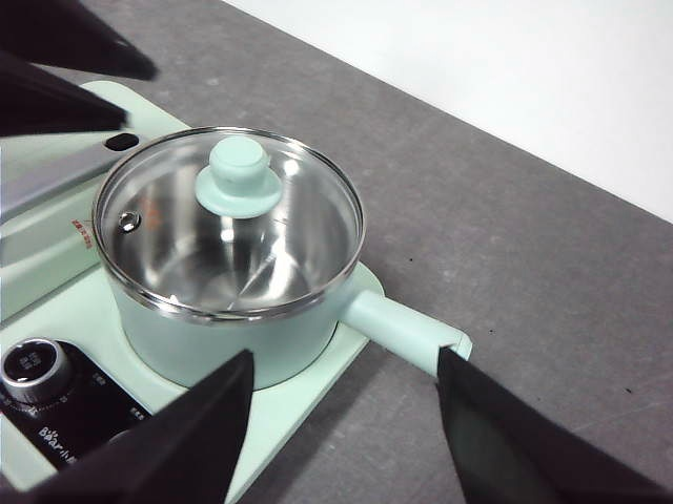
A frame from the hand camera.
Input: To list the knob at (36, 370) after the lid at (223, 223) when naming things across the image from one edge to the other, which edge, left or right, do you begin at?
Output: right
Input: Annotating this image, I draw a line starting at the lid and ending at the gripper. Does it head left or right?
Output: right
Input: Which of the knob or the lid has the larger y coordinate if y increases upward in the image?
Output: the lid
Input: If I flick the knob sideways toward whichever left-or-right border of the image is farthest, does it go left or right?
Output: right
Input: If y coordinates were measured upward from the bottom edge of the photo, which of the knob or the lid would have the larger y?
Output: the lid
